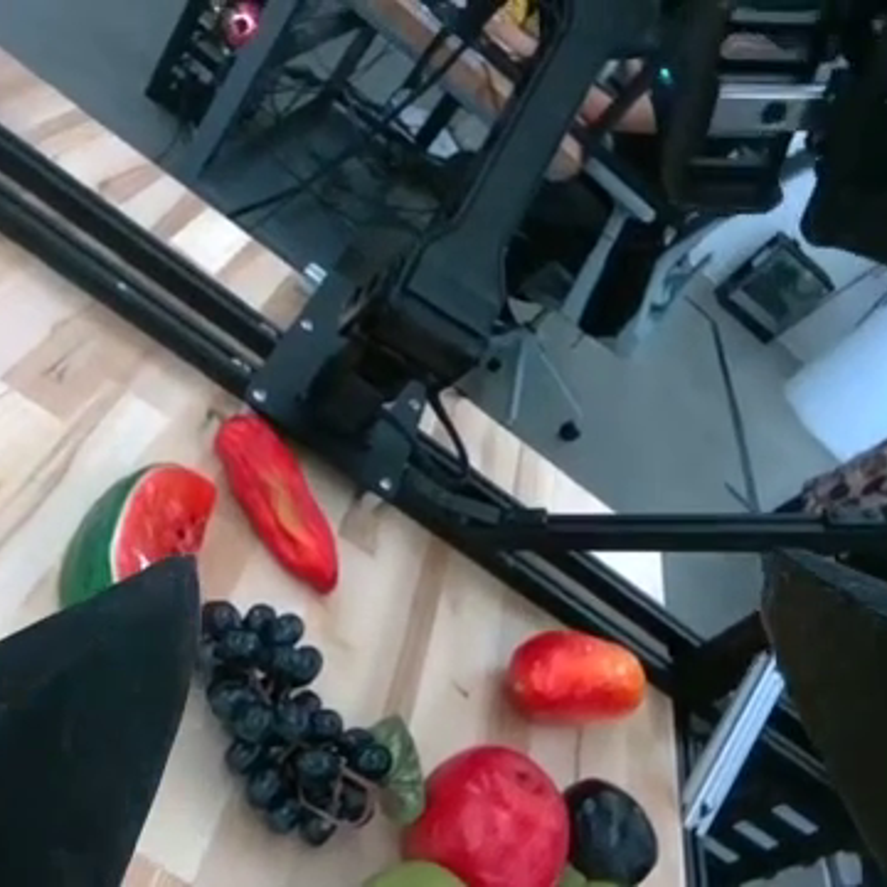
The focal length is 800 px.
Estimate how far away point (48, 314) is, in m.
0.503
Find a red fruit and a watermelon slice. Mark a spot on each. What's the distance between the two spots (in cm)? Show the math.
Red fruit: pixel (491, 829), depth ≈ 38.6 cm
Watermelon slice: pixel (141, 528), depth ≈ 40.1 cm
Gap in the image plane ≈ 22.7 cm
Depth gap = 40.1 - 38.6 = 1.5 cm
Total distance = sqrt(gap in the image plane^2 + depth gap^2) = sqrt(22.7^2 + 1.5^2) = 22.7 cm
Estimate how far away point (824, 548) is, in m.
0.553
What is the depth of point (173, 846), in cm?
35.2
